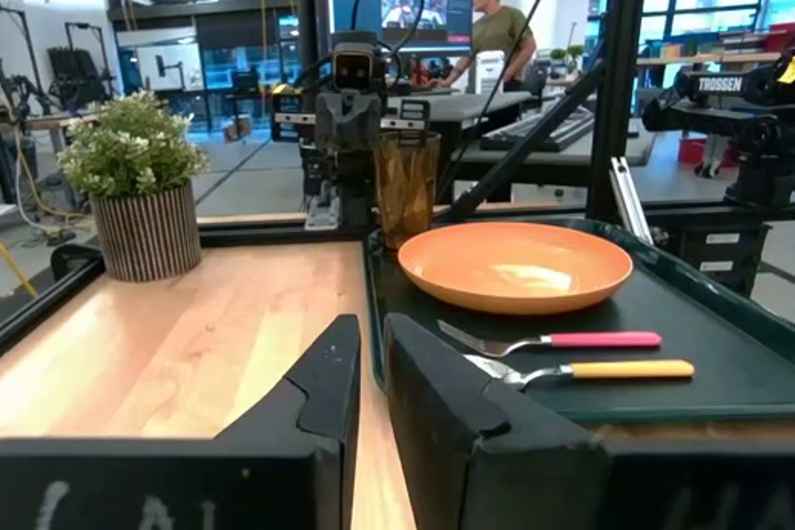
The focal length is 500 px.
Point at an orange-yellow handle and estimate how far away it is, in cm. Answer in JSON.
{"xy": [676, 367], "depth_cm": 38.6}
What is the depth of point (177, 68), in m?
5.14
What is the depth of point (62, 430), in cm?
37.5
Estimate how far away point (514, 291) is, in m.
0.55
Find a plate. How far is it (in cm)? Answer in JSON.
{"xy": [498, 268], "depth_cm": 60.6}
